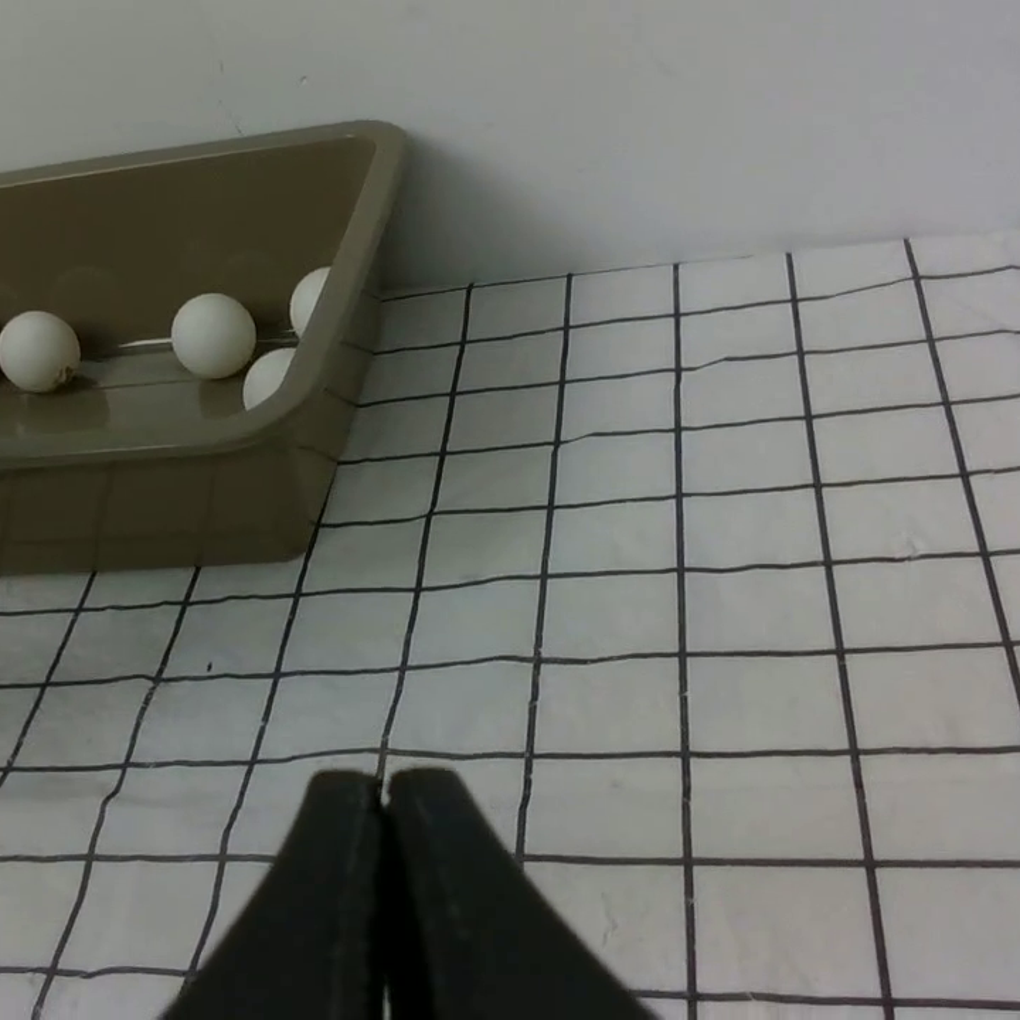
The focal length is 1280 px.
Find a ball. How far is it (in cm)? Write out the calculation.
Location: (210, 330)
Opposite edges: (194, 297), (232, 373)
Size in pixels = √((232 − 194)² + (373 − 297)²) = 85 px
True size ≈ 3.9 cm
Depth = focal length × true size ÷ size in pixels = 1280 × 3.9 ÷ 85 = 58.7 cm
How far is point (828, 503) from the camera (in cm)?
45.8
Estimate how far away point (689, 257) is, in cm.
59.5
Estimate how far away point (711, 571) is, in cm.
44.9
